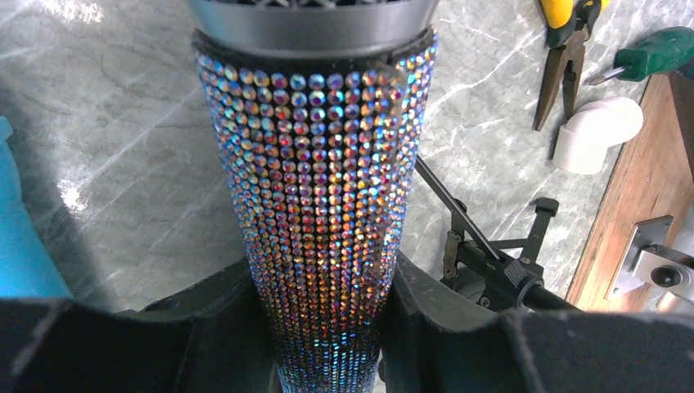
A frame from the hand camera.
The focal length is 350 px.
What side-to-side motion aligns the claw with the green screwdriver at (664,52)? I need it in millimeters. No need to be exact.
250 millimeters right
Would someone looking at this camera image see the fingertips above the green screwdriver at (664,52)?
no
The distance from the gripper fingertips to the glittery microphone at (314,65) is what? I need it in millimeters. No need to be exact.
approximately 104 millimeters
